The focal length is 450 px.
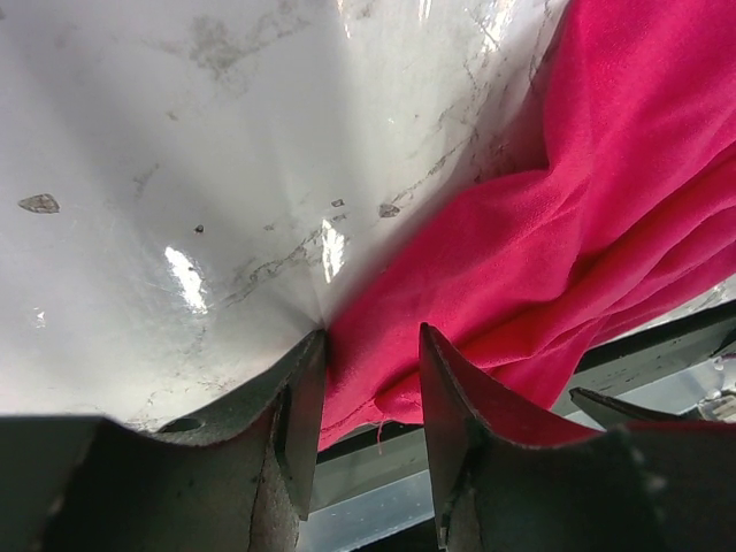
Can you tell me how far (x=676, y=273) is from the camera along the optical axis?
0.17 m

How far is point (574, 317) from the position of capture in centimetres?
16.7

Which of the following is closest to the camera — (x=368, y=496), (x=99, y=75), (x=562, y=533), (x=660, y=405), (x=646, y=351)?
(x=562, y=533)

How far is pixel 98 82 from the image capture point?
0.218 feet

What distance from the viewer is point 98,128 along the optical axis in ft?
0.23

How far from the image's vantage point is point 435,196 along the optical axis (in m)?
0.11

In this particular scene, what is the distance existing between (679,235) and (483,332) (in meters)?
0.07

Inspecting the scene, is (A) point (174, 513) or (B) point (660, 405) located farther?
(B) point (660, 405)

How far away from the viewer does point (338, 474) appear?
299mm

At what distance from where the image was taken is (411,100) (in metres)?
0.09

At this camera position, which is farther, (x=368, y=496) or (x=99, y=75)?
(x=368, y=496)

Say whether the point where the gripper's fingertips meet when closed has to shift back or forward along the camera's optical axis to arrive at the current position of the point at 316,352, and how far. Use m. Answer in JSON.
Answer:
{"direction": "back", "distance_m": 0.026}

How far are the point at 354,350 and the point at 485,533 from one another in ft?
0.27

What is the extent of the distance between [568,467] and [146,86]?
0.251 ft

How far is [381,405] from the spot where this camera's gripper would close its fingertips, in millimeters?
46

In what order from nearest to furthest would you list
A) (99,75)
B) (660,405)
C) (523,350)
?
1. (99,75)
2. (523,350)
3. (660,405)

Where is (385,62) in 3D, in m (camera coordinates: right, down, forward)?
(0.002, -0.039, 0.080)

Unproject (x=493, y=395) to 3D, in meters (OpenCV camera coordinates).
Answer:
(0.024, 0.023, 0.089)

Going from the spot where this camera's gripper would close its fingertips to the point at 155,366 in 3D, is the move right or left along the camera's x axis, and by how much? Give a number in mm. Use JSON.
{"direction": "left", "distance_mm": 62}

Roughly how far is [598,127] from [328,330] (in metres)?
0.10

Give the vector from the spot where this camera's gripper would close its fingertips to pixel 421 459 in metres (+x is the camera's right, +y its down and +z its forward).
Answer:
(0.037, 0.119, 0.192)

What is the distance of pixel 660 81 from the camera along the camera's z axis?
10.1 centimetres

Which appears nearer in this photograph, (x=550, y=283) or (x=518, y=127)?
(x=518, y=127)

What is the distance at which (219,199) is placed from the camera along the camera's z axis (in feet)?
0.30

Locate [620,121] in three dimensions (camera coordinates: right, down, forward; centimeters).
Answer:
(5.9, -3.8, 10.8)

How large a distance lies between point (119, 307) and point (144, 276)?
0.01 m

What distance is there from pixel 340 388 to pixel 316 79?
107mm
